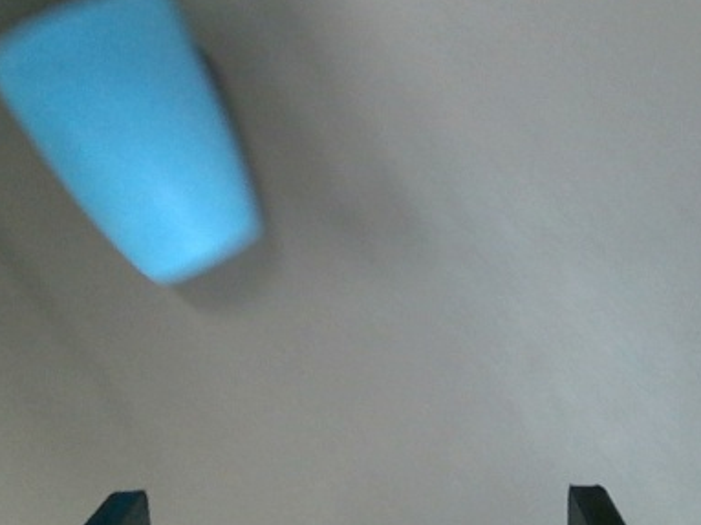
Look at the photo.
Q1. Work out how far the gripper fingertips are from the light-blue cup located at (103, 81).
1. 10.8 cm
2. 18.1 cm
A1. 2

